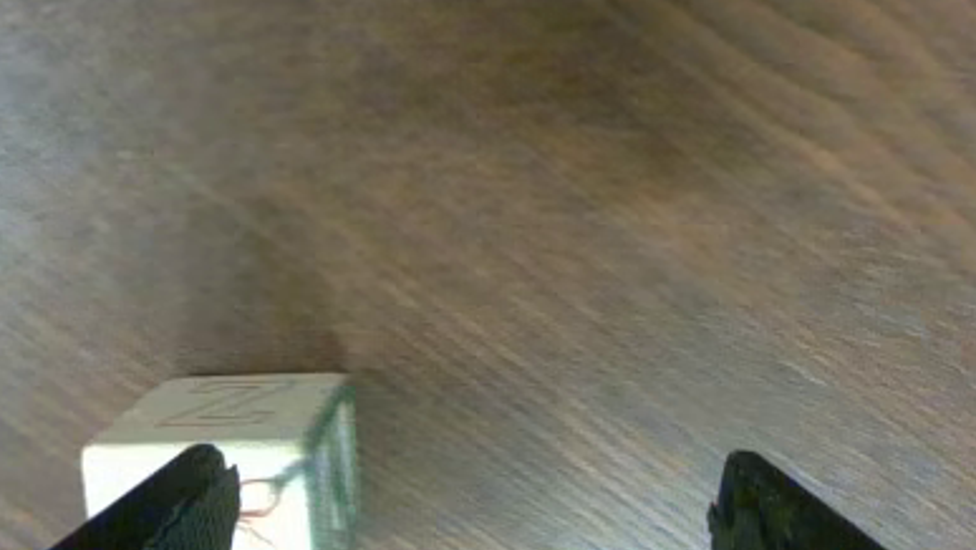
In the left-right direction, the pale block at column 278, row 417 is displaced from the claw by 28 mm to the left.
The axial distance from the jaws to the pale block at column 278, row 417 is 23 mm.
